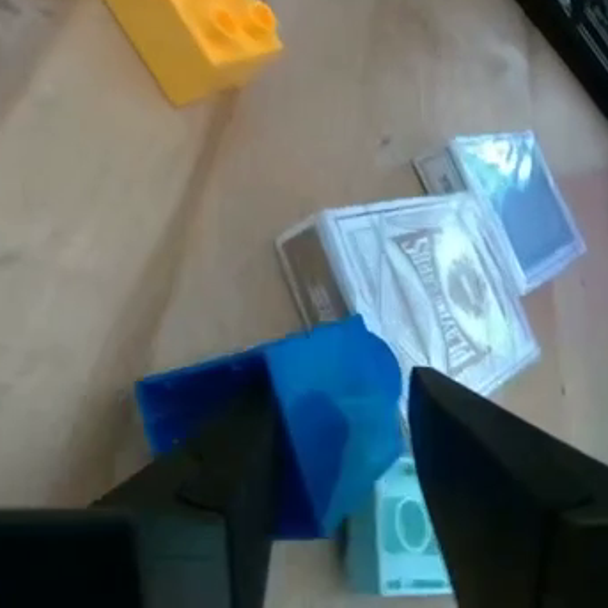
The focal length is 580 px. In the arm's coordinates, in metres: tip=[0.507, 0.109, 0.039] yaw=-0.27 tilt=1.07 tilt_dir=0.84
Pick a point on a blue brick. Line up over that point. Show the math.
Blue brick: pixel (314, 424)
Going straight down, the gripper lands at: (345, 387)
Error right in the image ~ -0.014 m
Error up in the image ~ -0.011 m
Image right, in the arm's axes = (cos(yaw), sin(yaw)) = (cos(-0.27), sin(-0.27)) = (0.964, -0.267)
Image up, in the arm's axes = (-sin(yaw), cos(yaw)) = (0.267, 0.964)
Move = error right * image right + error up * image up = -0.014 * (0.964, -0.267) + (-0.011) * (0.267, 0.964) = (-0.016, -0.007) m
New position = tip + move = (0.507, 0.109) + (-0.016, -0.007) = (0.491, 0.102) m
Length of the move = sqrt((-0.016)**2 + (-0.007)**2) = 0.017 m
Lined up before the move (within 0.02 m)? 0.017 < 0.02, so yes
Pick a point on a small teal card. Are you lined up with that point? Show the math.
Small teal card: pixel (401, 529)
Going straight down, the gripper lands at: (345, 387)
Error right in the image ~ 0.040 m
Error up in the image ~ -0.018 m
Image right, in the arm's axes = (cos(yaw), sin(yaw)) = (cos(-0.27), sin(-0.27)) = (0.964, -0.267)
Image up, in the arm's axes = (-sin(yaw), cos(yaw)) = (0.267, 0.964)
Move = error right * image right + error up * image up = 0.040 * (0.964, -0.267) + (-0.018) * (0.267, 0.964) = (0.034, -0.028) m
New position = tip + move = (0.507, 0.109) + (0.034, -0.028) = (0.541, 0.081) m
Length of the move = sqrt(0.034**2 + (-0.028)**2) = 0.044 m
Lined up (within 0.02 m)? 0.044 >= 0.02, so no
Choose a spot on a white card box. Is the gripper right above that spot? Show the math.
White card box: pixel (428, 298)
Going straight down, the gripper lands at: (345, 387)
Error right in the image ~ 0.047 m
Error up in the image ~ 0.043 m
Image right, in the arm's axes = (cos(yaw), sin(yaw)) = (cos(-0.27), sin(-0.27)) = (0.964, -0.267)
Image up, in the arm's axes = (-sin(yaw), cos(yaw)) = (0.267, 0.964)
Move = error right * image right + error up * image up = 0.047 * (0.964, -0.267) + 0.043 * (0.267, 0.964) = (0.057, 0.029) m
New position = tip + move = (0.507, 0.109) + (0.057, 0.029) = (0.564, 0.138) m
Length of the move = sqrt(0.057**2 + 0.029**2) = 0.064 m
Lined up (within 0.02 m)? 0.064 >= 0.02, so no
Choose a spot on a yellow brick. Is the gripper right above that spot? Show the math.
Yellow brick: pixel (194, 23)
Going straight down, the gripper lands at: (345, 387)
Error right in the image ~ -0.039 m
Error up in the image ~ 0.084 m
Image right, in the arm's axes = (cos(yaw), sin(yaw)) = (cos(-0.27), sin(-0.27)) = (0.964, -0.267)
Image up, in the arm's axes = (-sin(yaw), cos(yaw)) = (0.267, 0.964)
Move = error right * image right + error up * image up = -0.039 * (0.964, -0.267) + 0.084 * (0.267, 0.964) = (-0.015, 0.091) m
New position = tip + move = (0.507, 0.109) + (-0.015, 0.091) = (0.492, 0.200) m
Length of the move = sqrt((-0.015)**2 + 0.091**2) = 0.092 m
Lined up (within 0.02 m)? 0.092 >= 0.02, so no
